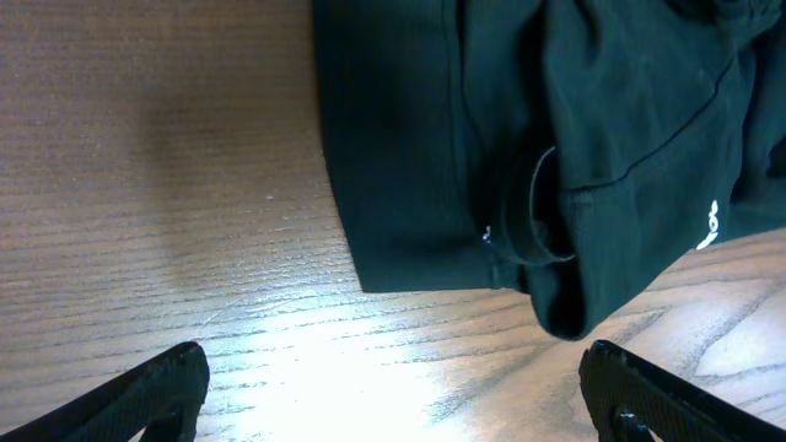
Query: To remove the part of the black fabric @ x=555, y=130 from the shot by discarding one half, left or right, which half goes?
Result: right
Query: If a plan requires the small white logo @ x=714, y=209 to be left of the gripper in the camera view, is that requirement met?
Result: no
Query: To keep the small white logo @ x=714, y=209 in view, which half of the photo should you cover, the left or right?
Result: left
